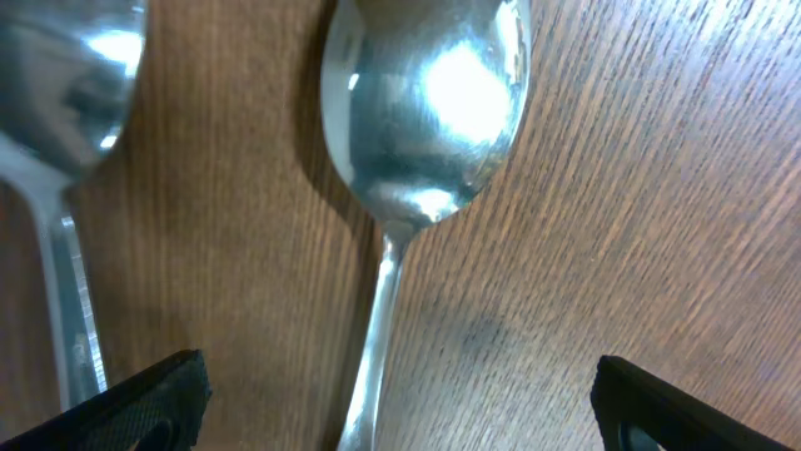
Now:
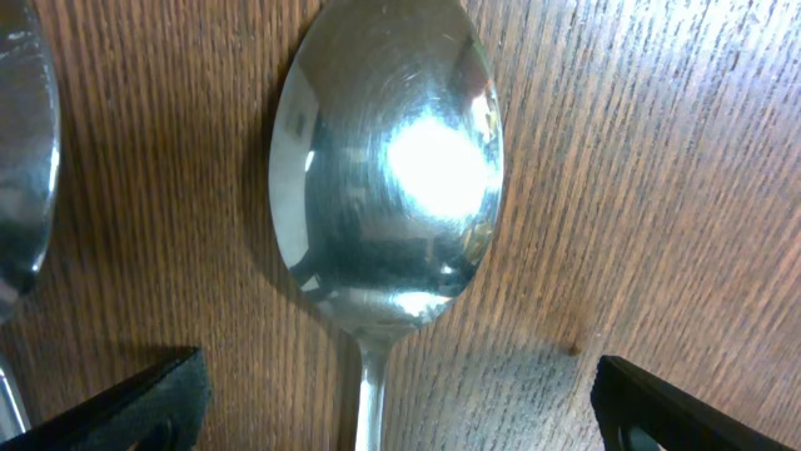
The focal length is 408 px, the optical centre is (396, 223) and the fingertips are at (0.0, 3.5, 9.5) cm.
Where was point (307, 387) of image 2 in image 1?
[327, 283]
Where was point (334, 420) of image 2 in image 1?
[349, 313]
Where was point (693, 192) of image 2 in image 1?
[694, 132]
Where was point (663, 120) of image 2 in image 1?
[676, 61]
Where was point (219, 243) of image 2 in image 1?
[266, 137]
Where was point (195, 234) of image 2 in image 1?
[246, 126]
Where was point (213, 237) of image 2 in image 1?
[262, 131]
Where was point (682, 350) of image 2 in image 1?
[665, 283]
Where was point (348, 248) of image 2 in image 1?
[382, 152]
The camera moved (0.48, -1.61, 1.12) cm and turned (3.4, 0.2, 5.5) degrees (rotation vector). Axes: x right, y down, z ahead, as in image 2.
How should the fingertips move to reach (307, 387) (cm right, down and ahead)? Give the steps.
Match in image 1: (327, 283)
Lens distortion: small
Corrected for the turn = (327, 283) rotated by (-3.4, -0.2, -5.5) degrees = (332, 315)
Parallax in y = 315 - 387 = -72 px
Pixels from centre = 315 - 223 = 92 px
Depth = (focal length · move down - pixels from centre · move ahead) / parallax = (408 · (-1.61) - 92 · 1.12) / (-72) = (-656.88 - 103.04) / (-72) = -759.92 / (-72) = 10.6 cm
Right of the camera = (x - centre x) · depth / focal length = (307 - 396) · 10.6 / 408 = -2.3 cm
Down from the camera = (y - centre y) · depth / focal length = (387 - 223) · 10.6 / 408 = 4.3 cm
Offset = (right, down, depth) - fingertips = (-2.3, 4.3, 10.6) - (0.0, 3.5, 9.5) = (-2.3, 0.8, 1.1) cm
Would the fingertips close on that exact spot? maybe
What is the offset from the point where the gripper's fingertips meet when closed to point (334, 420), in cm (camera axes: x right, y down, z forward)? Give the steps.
Match in image 1: (349, 313)
Lens distortion: small
Corrected for the turn = (349, 313) rotated by (-3.4, -0.2, -5.5) degrees = (357, 343)
Parallax in y = 343 - 420 = -77 px
Pixels from centre = 343 - 223 = 120 px
Depth = (focal length · move down - pixels from centre · move ahead) / parallax = (408 · (-1.61) - 120 · 1.12) / (-77) = (-656.88 - 134.4) / (-77) = -791.28 / (-77) = 10.3 cm
Right of the camera = (x - centre x) · depth / focal length = (334 - 396) · 10.3 / 408 = -1.6 cm
Down from the camera = (y - centre y) · depth / focal length = (420 - 223) · 10.3 / 408 = 5.0 cm
Offset = (right, down, depth) - fingertips = (-1.6, 5.0, 10.3) - (0.0, 3.5, 9.5) = (-1.6, 1.5, 0.8) cm
Would the fingertips close on that exact spot? maybe
